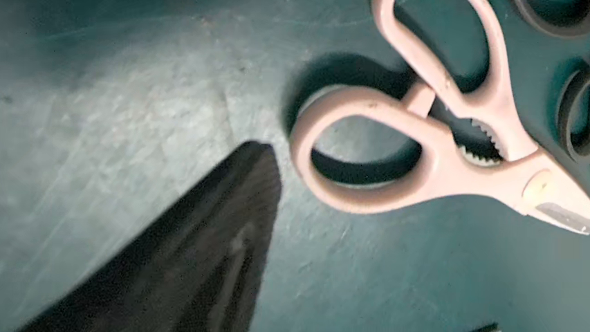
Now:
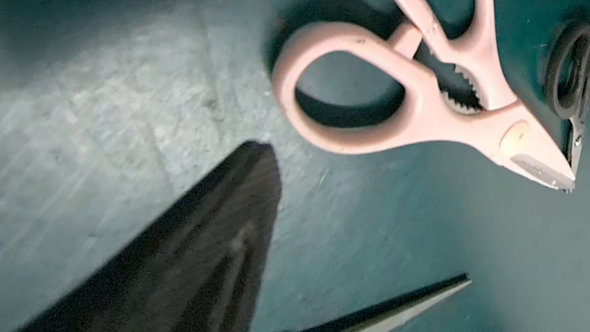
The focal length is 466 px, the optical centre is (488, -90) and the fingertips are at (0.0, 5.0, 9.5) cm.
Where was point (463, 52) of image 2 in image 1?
[479, 106]
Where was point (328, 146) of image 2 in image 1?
[346, 207]
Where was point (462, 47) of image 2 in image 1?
[477, 101]
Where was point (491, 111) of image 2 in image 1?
[511, 161]
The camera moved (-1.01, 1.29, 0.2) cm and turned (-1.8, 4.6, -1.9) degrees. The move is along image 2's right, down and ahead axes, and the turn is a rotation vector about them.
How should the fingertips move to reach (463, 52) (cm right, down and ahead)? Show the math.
Same point in image 1: (479, 106)
Lens distortion: small, but non-square pixels can throw off triangulation
Depth by eye ≈ 16.7 cm
Right of the camera ≈ -0.9 cm
Down from the camera ≈ 4.7 cm
Offset = (right, down, depth) − fingertips = (-0.9, 4.7, 16.7) − (0.0, 5.0, 9.5) = (-0.9, -0.3, 7.2) cm
Between the fingers? no
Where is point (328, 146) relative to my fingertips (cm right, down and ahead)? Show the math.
Same point in image 1: (346, 207)
Lens distortion: small, but non-square pixels can throw off triangulation
Depth by eye ≈ 14.0 cm
Right of the camera ≈ -4.8 cm
Down from the camera ≈ 6.7 cm
Offset = (right, down, depth) − fingertips = (-4.8, 6.7, 14.0) − (0.0, 5.0, 9.5) = (-4.8, 1.7, 4.5) cm
Between the fingers? no
